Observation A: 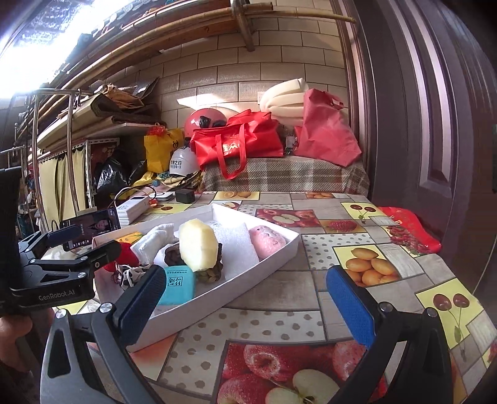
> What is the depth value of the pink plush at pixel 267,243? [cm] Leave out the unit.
29.0
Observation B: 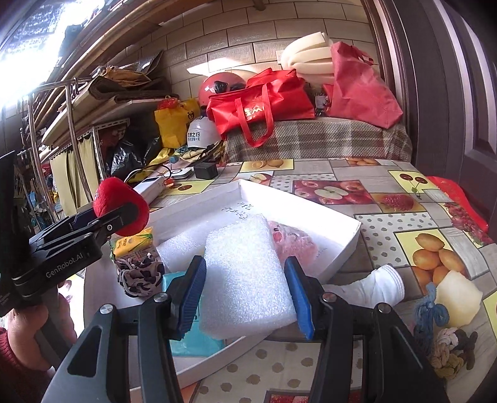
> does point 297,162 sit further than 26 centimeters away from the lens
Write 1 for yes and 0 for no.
1
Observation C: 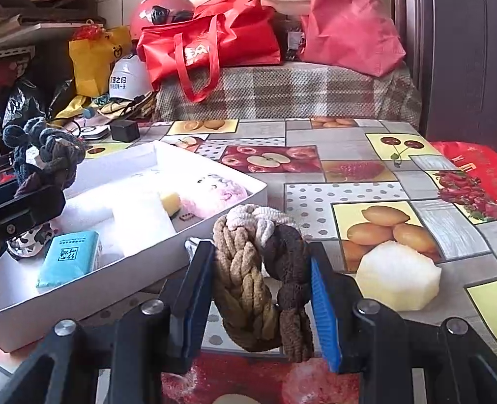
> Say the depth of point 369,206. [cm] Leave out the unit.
33.8
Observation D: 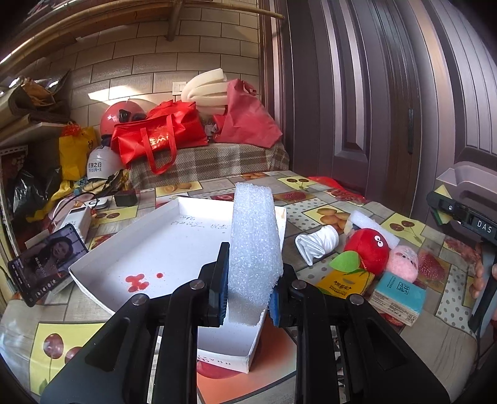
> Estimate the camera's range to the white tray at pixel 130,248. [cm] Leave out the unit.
28.3
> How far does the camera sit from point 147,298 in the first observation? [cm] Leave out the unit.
8.0
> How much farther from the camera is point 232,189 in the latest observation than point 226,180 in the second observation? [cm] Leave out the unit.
10.6
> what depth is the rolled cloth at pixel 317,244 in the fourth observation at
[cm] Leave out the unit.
25.8
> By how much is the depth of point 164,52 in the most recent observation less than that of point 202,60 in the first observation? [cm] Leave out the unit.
15.8
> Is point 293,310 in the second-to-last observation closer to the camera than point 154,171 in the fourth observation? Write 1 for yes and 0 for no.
1
